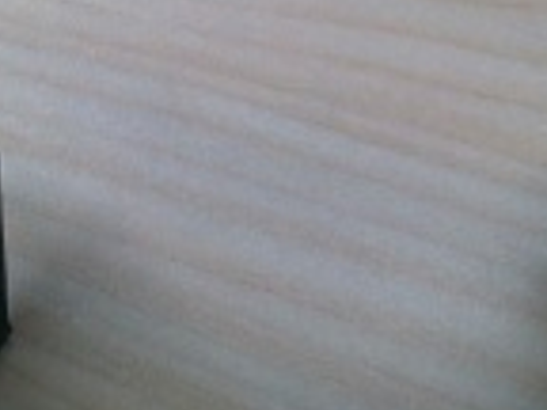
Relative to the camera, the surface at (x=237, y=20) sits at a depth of 12.4 cm.
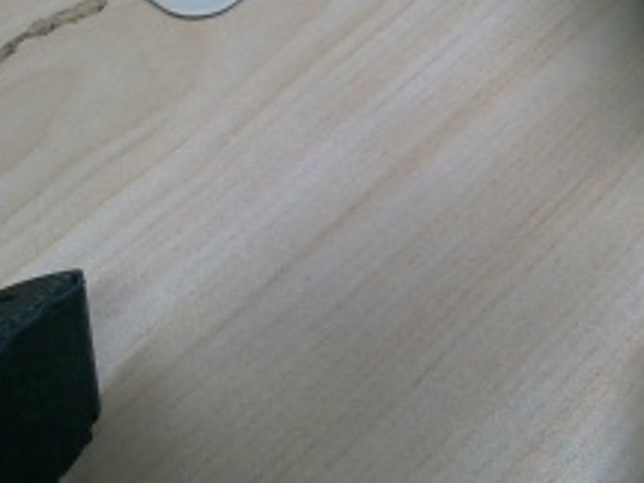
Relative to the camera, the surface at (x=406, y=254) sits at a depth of 10.8 cm.
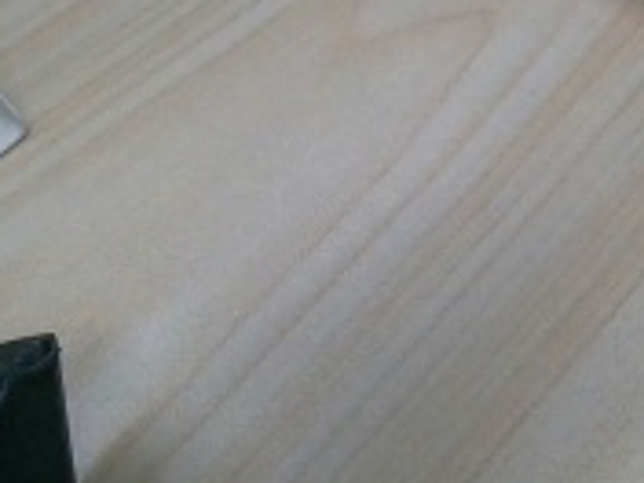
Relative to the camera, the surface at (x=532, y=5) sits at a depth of 13.5 cm.
